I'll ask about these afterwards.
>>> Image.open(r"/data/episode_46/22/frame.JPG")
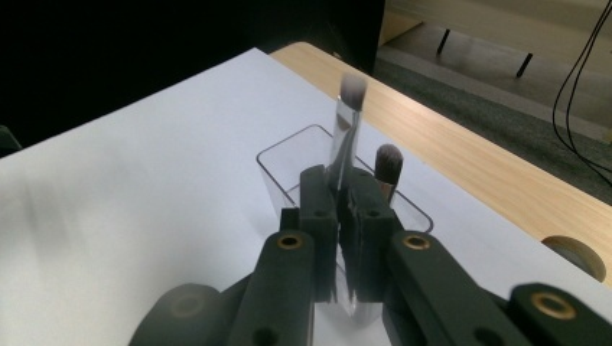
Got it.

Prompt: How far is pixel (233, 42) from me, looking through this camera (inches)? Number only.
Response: 36.1

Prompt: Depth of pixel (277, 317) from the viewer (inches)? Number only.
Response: 1.9

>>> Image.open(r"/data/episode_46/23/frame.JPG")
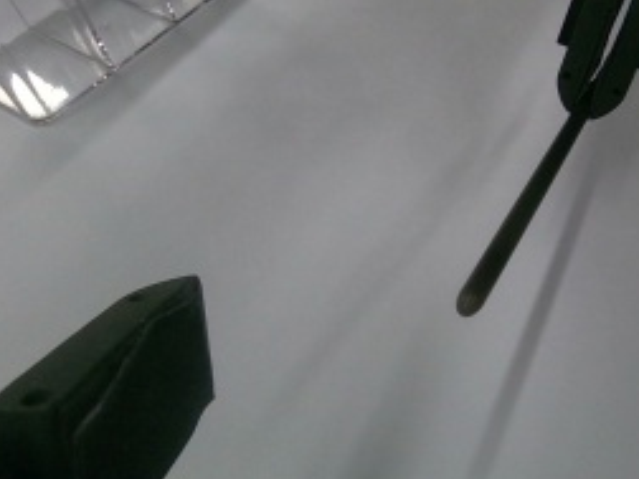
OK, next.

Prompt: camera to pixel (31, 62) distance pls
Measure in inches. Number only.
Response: 9.6

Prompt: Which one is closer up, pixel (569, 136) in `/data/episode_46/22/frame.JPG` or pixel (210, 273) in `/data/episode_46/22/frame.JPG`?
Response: pixel (210, 273) in `/data/episode_46/22/frame.JPG`

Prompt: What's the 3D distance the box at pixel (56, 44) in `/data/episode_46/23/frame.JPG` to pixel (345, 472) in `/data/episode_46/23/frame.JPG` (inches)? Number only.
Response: 8.1

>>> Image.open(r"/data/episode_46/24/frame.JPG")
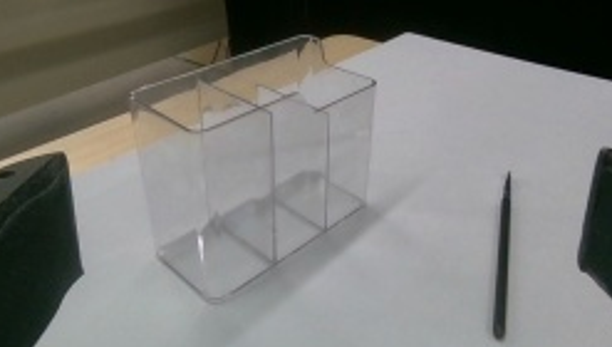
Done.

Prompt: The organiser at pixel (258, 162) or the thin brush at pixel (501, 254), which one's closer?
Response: organiser

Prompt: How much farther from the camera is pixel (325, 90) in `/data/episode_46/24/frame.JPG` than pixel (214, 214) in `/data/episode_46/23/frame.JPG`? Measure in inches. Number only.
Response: 4.1

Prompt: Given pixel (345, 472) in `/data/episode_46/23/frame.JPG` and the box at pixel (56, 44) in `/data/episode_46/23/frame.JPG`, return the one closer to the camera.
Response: pixel (345, 472) in `/data/episode_46/23/frame.JPG`

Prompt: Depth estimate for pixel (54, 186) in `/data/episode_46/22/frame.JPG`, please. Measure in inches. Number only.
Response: 15.8

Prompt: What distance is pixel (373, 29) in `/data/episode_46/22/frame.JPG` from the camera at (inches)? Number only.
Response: 51.1

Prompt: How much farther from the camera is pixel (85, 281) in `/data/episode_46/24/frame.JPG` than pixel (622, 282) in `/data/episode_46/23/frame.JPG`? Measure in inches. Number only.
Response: 3.8

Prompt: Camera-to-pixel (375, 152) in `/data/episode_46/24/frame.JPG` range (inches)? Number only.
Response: 16.0

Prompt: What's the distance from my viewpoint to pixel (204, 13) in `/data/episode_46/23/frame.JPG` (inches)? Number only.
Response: 11.7

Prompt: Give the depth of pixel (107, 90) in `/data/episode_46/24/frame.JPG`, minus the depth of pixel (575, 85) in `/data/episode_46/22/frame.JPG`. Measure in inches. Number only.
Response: 12.5

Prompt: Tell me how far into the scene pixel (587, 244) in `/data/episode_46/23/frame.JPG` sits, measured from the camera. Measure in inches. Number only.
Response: 8.0

